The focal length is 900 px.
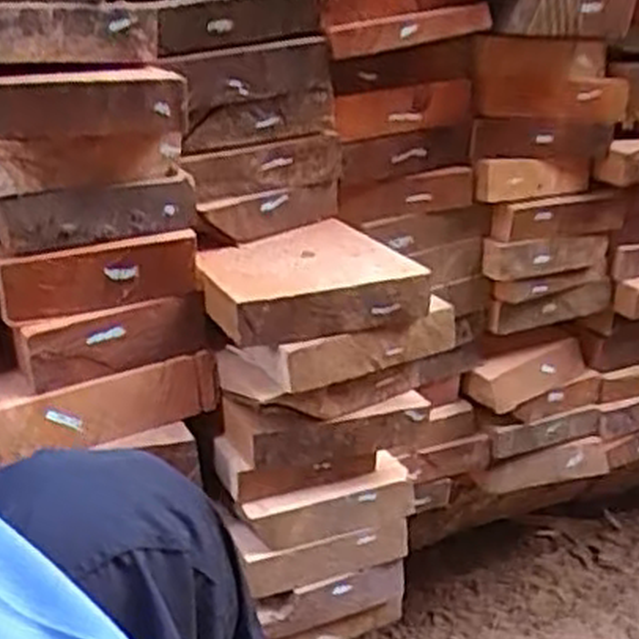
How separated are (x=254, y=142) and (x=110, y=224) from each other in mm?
123

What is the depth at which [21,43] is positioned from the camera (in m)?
0.49

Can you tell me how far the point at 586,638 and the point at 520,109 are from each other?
559mm

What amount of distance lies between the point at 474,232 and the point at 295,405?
254 mm

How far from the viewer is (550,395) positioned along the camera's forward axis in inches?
32.02

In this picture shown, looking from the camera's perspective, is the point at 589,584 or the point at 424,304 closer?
the point at 424,304

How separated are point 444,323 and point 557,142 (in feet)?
0.77

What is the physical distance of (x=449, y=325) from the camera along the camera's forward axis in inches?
23.27

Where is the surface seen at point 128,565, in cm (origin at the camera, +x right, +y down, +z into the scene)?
(-7.5, 9.6, 34.2)

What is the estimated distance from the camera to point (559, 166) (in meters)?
0.75

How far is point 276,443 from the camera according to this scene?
0.57m

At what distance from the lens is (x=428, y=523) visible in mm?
930

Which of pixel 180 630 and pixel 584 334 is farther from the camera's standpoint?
pixel 584 334

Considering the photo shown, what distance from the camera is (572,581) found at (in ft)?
3.32

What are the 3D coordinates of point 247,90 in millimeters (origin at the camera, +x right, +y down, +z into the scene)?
(-47, -149, 602)

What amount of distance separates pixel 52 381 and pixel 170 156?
0.512 ft

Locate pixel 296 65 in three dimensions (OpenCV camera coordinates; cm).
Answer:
(-1.5, -16.6, 61.0)

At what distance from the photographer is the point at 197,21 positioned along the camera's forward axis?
22.63 inches

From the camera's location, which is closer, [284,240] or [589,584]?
[284,240]

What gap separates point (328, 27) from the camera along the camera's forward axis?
1.989ft

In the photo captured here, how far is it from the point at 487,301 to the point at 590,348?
154mm

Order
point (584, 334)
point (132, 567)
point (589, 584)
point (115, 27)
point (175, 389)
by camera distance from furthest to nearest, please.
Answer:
point (589, 584) → point (584, 334) → point (175, 389) → point (115, 27) → point (132, 567)

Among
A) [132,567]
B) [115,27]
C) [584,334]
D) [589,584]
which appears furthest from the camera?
[589,584]
